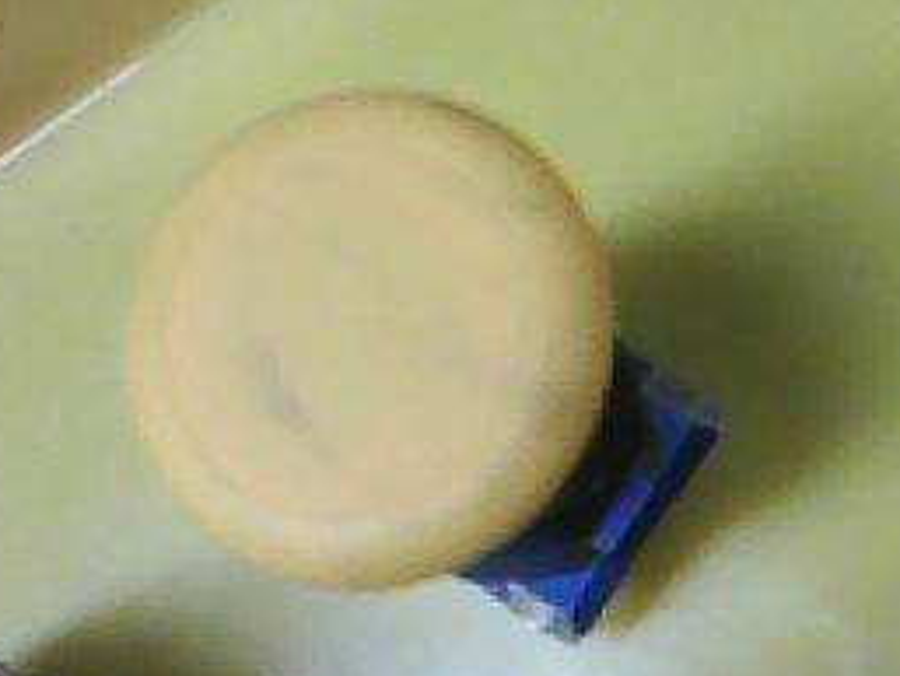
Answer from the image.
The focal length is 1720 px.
> How wide does the hand have to open to take the yellow button at (376, 306)? Tell me briefly.
Maybe 1.5in.
> What's the depth of the yellow button at (376, 306) in this frame? Tell me briefly.
Its depth is about 5.1in.
